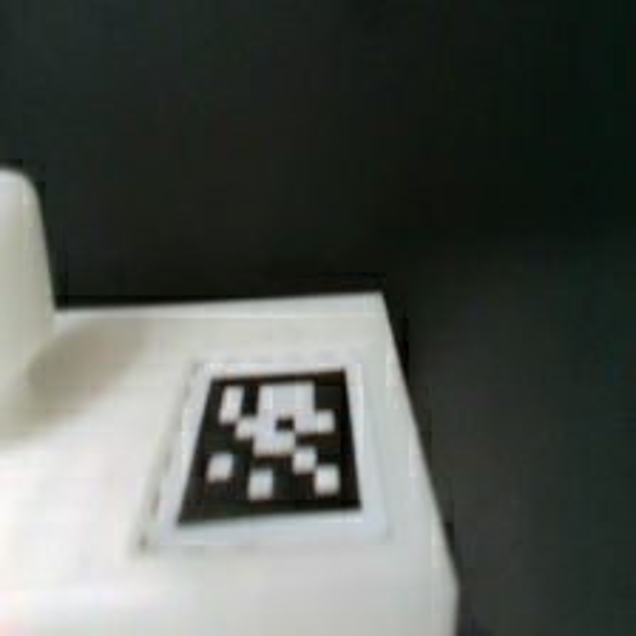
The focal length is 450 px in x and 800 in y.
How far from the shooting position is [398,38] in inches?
3.23

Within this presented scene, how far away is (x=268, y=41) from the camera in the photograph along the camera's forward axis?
3.20 inches

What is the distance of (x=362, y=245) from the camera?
0.291 feet

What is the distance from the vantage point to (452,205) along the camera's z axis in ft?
0.289

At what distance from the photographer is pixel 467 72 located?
8.4 centimetres

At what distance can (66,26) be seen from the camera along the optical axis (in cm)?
8.0

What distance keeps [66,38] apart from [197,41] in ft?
0.076

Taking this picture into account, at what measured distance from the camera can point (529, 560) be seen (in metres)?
0.104

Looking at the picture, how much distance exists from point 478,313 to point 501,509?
0.027 metres

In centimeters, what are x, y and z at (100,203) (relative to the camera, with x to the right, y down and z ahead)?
(-4.2, -1.2, 8.6)

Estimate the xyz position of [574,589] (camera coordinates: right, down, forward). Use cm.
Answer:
(5.9, 3.6, 10.6)

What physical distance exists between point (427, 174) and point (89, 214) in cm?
6.5

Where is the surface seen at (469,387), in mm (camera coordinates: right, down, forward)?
(31, 9, 95)

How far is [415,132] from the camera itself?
0.279ft

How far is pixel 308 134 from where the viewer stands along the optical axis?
8.5 centimetres

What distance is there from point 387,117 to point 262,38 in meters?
0.024

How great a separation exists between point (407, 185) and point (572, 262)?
0.115ft

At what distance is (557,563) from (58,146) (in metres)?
0.117
